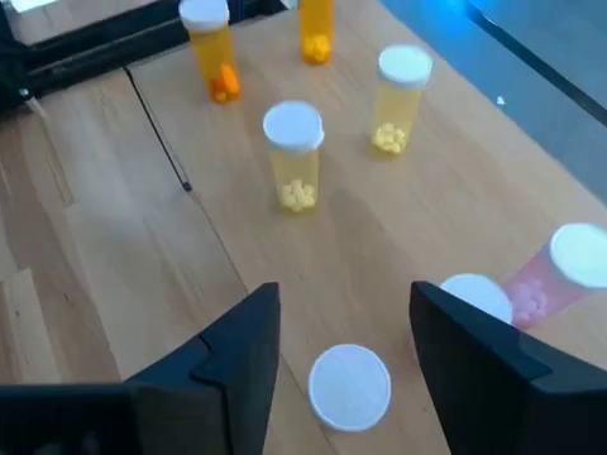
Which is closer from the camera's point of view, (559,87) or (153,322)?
(153,322)

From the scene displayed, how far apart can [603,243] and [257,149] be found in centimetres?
18.3

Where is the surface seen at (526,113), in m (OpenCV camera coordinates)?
(0.868, -0.445, 1.563)

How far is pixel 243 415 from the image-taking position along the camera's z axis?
2.71 inches

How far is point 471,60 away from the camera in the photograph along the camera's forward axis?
5.631 feet

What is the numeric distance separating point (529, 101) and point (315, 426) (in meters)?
1.687

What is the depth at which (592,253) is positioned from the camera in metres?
0.146

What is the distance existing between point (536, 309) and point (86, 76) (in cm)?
53.5

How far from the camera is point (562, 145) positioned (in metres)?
1.477

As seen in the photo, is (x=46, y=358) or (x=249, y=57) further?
(x=46, y=358)

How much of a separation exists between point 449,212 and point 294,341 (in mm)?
111

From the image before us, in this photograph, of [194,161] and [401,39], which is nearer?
[194,161]

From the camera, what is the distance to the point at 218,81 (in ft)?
0.864

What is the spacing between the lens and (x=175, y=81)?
0.932ft

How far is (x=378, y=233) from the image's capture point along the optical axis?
223 millimetres

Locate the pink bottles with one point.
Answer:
(352, 382)

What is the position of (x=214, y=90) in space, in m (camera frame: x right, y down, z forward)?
(-0.058, -0.090, 0.269)

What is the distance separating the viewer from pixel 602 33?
177.5 centimetres
